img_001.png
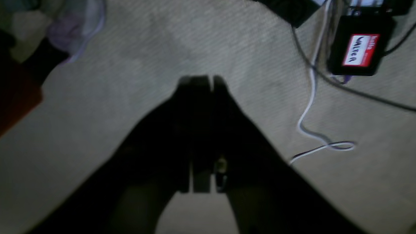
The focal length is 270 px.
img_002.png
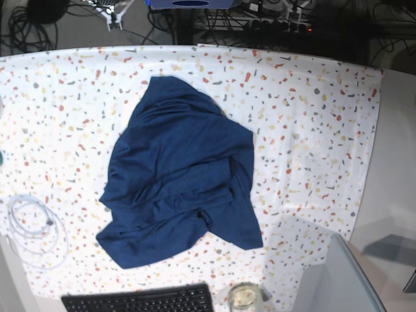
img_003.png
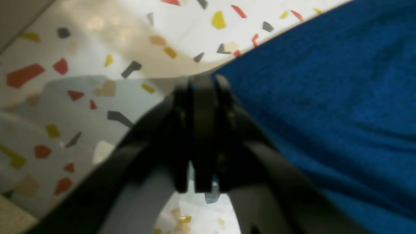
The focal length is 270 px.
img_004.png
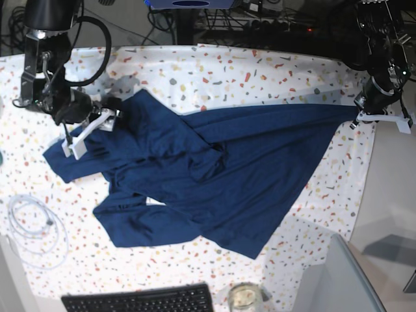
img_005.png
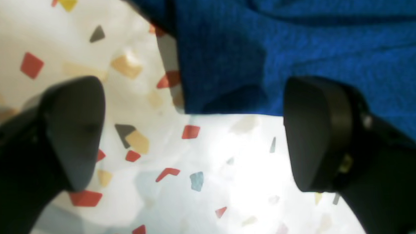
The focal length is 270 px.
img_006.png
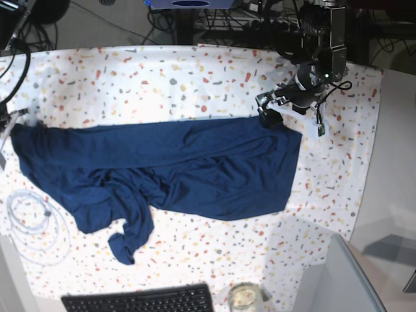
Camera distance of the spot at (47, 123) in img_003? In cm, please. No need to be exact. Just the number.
17

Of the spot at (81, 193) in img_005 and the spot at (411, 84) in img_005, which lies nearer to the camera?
spot at (81, 193) in img_005

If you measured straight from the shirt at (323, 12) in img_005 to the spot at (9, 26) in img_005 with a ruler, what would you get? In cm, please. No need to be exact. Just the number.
14

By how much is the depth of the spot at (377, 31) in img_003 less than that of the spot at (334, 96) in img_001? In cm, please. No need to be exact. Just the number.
10

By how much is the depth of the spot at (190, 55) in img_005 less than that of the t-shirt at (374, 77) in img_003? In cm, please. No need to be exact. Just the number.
13

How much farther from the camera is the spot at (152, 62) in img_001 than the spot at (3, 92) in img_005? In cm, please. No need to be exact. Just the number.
24

